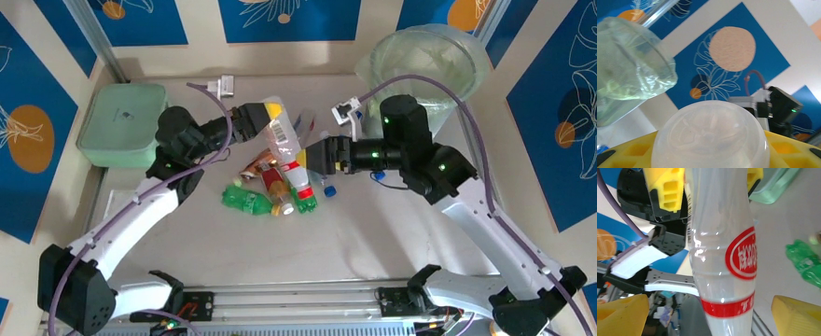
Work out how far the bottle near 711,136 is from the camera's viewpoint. 6.0 centimetres.
